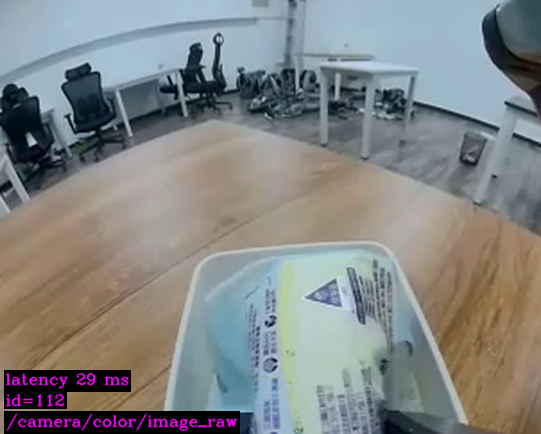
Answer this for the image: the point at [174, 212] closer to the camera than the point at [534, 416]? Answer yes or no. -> No.
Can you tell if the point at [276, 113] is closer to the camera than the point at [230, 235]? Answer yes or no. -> No.
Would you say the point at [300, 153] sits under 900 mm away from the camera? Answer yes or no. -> Yes.
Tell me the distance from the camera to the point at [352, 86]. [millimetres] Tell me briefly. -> The point at [352, 86] sits about 5048 mm away.
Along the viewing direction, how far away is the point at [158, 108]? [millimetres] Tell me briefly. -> Somewhere near 4867 mm.
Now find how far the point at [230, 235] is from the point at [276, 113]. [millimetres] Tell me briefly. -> 3924 mm or so.
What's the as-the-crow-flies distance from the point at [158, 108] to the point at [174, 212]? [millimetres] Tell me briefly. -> Around 5259 mm.
